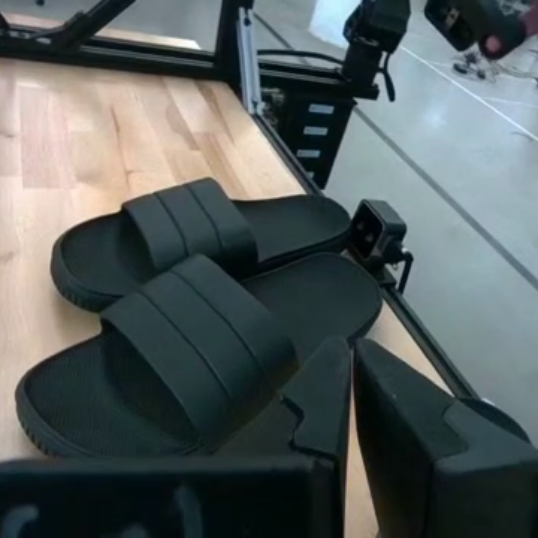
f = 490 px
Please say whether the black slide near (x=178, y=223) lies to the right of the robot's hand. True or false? False.
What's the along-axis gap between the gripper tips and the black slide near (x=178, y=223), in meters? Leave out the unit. 0.235
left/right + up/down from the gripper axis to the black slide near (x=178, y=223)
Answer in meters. left: 0.102 / down: 0.027
